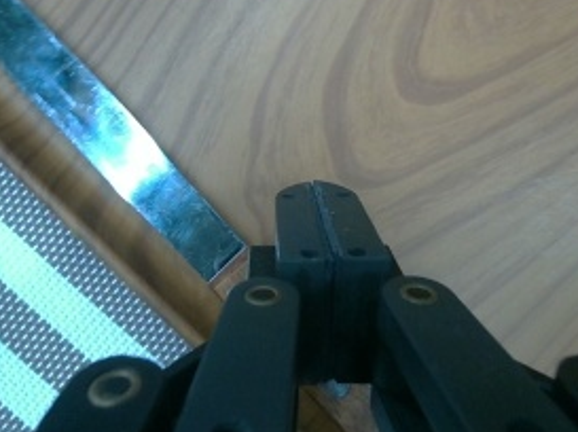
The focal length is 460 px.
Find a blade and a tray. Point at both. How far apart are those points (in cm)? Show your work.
Blade: at (56, 79), depth ≈ 11.2 cm
Tray: at (479, 77), depth ≈ 11.7 cm
Offset in the image plane ≈ 10.6 cm
Depth offset = 11.7 − 11.2 = 0.5 cm
Total distance = √(offset in the image plane² + depth offset²) = √(10.6² + 0.5²) = 10.6 cm
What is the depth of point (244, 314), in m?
0.065
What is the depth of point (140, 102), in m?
0.113
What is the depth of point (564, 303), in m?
0.117
